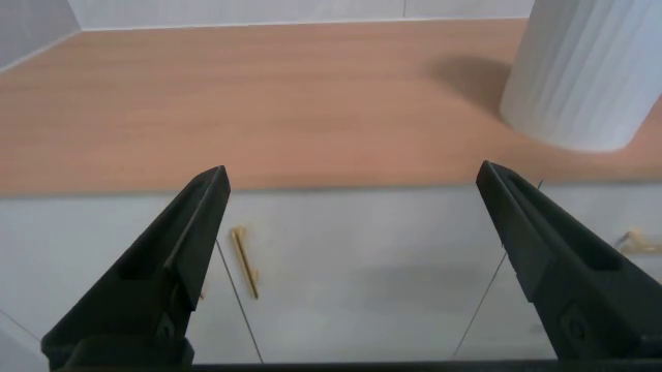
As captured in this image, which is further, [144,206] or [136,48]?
[136,48]

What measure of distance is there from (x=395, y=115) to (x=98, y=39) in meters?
0.73

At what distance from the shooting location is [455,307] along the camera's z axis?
0.59m

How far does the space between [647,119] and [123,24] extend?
1.04 metres

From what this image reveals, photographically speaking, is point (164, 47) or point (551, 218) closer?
point (551, 218)

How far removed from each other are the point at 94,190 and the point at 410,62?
52.0 cm

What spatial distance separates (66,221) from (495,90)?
2.004ft

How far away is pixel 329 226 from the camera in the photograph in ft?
1.40

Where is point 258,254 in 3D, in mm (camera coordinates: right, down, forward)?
(-99, 90, 464)

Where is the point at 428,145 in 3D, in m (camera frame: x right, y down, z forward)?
(0.116, -0.052, 0.397)

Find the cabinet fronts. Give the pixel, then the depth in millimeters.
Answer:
(361, 279), 517 millimeters

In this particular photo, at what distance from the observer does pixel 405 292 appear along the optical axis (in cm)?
54.9

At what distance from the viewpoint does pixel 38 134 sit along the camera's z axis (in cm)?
43.5

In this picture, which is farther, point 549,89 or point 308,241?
point 308,241

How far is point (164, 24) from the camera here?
2.677ft

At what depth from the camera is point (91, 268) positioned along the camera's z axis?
0.47 m

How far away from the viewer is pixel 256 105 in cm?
48.2

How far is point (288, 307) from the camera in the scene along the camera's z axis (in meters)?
0.57
